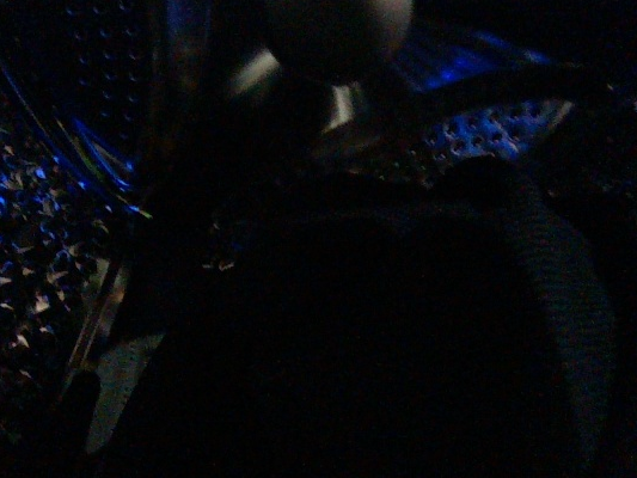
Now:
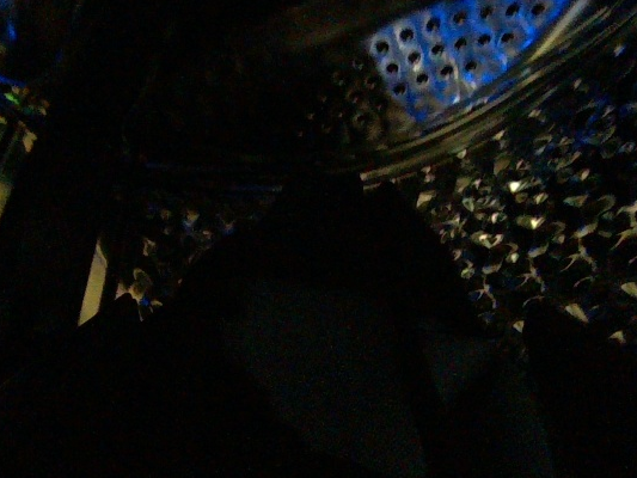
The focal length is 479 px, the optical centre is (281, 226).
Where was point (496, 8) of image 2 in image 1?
[502, 114]
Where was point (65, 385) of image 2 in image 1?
on the gripper
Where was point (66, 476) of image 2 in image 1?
on the gripper
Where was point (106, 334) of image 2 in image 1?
on the gripper
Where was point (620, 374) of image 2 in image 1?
on the gripper
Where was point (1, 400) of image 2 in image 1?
on the gripper
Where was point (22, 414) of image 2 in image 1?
on the gripper
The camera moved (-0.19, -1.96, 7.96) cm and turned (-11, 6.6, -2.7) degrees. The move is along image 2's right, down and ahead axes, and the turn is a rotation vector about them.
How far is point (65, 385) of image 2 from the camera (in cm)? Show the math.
Same point in image 1: it moves with the camera, so can't triangulate
Depth by eye ≈ 7.3 cm
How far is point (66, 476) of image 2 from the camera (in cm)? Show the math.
Same point in image 1: it moves with the camera, so can't triangulate
Depth by eye ≈ 7.6 cm
